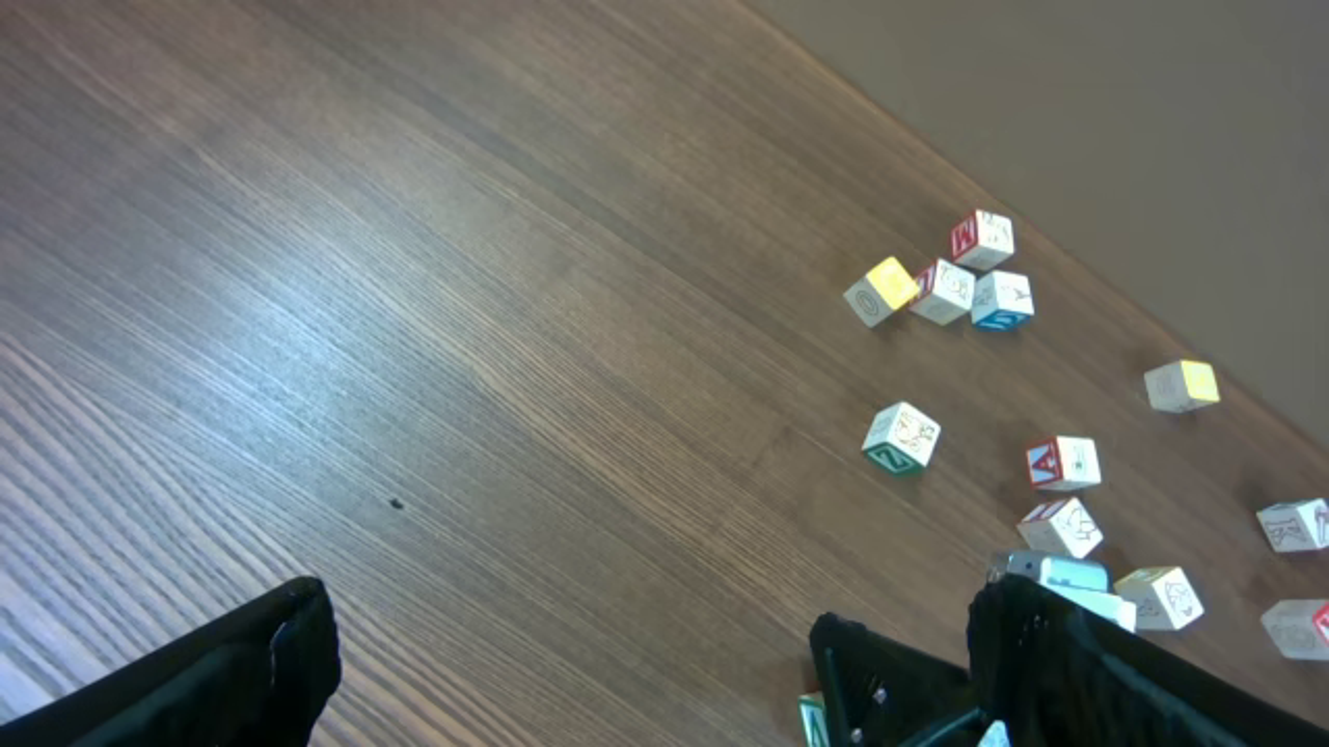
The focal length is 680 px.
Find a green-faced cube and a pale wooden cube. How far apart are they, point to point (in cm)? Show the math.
Green-faced cube: at (906, 432), depth ≈ 40.5 cm
Pale wooden cube: at (1178, 382), depth ≈ 49.5 cm
Difference across the image ≈ 23.8 cm
Depth difference = 49.5 - 40.5 = 9.0 cm
Distance = √(difference across the image² + depth difference²) = √(23.8² + 9.0²) = 25.4 cm
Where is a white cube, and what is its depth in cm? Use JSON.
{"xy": [1155, 588], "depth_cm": 41.7}
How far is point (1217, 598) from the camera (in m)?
0.465
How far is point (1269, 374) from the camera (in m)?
0.531
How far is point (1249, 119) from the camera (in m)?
0.416
